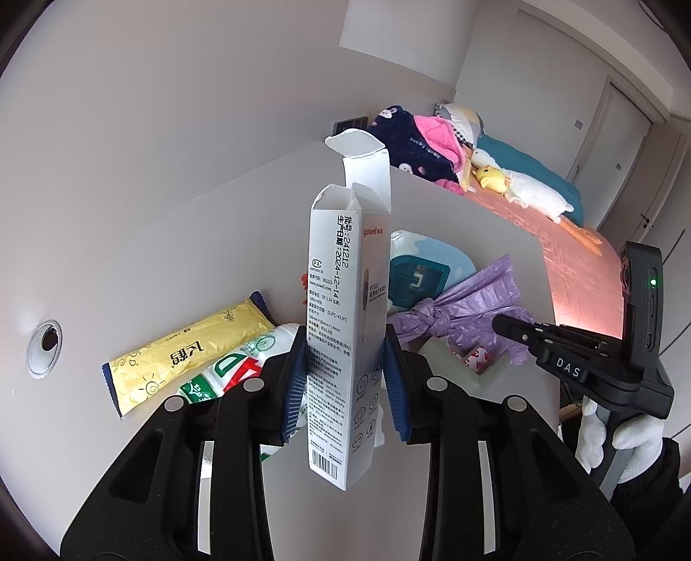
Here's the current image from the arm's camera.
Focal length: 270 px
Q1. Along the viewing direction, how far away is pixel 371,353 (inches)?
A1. That's 3.7 inches.

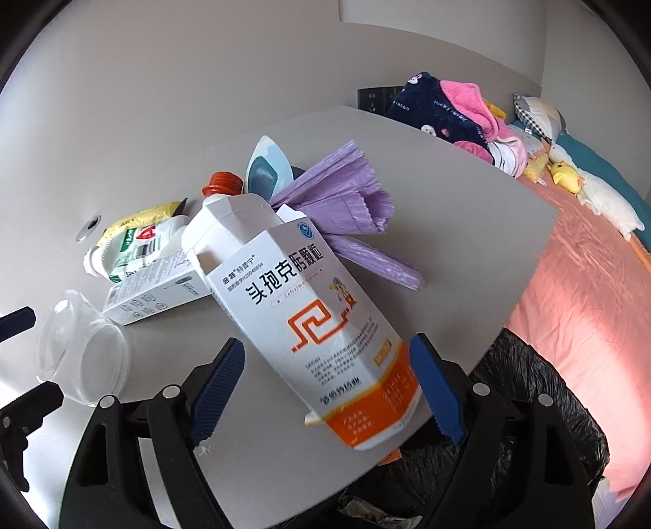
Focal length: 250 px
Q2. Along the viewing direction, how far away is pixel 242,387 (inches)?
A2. That's 5.4 inches.

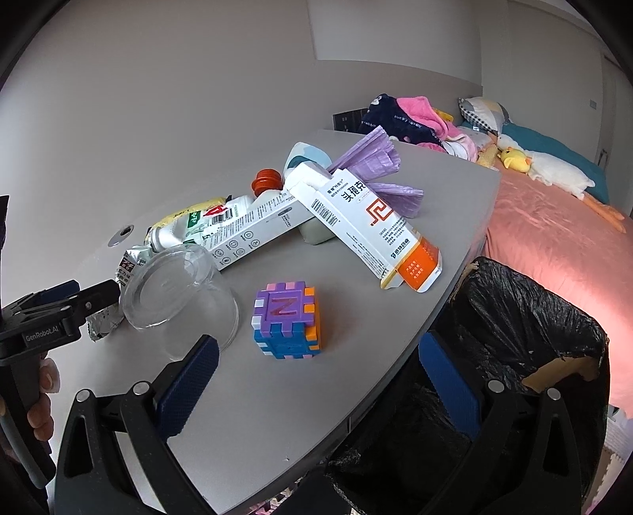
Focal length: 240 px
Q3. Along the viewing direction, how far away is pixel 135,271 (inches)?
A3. That's 9.0 inches.

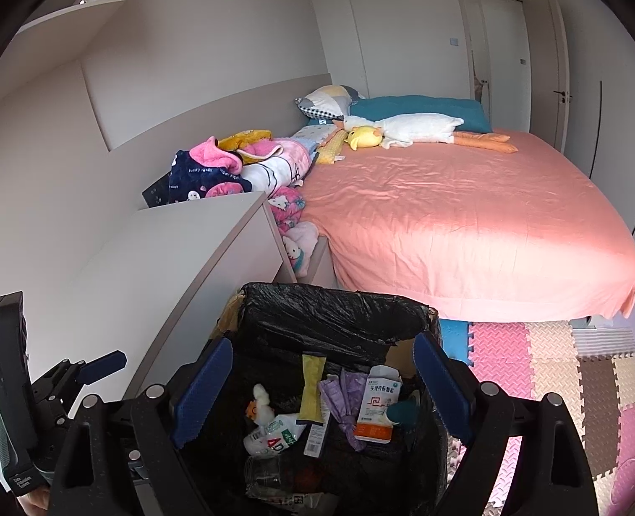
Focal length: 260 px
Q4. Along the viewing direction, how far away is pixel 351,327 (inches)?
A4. That's 14.9 inches.

